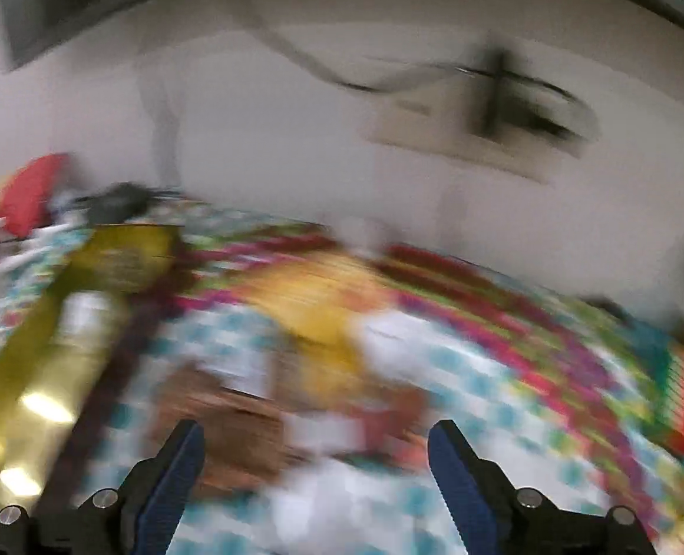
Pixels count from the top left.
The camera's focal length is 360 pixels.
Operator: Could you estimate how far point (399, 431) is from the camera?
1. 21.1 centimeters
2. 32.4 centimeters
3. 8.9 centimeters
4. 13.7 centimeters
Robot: 1
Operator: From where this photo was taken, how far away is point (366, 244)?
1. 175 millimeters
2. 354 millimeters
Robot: 2
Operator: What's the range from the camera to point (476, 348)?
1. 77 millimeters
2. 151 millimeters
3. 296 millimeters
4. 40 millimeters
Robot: 3
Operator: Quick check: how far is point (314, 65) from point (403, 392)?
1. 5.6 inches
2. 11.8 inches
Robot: 2
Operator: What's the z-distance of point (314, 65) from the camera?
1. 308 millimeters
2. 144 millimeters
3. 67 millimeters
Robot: 1
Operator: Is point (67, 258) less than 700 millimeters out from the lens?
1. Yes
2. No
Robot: 1
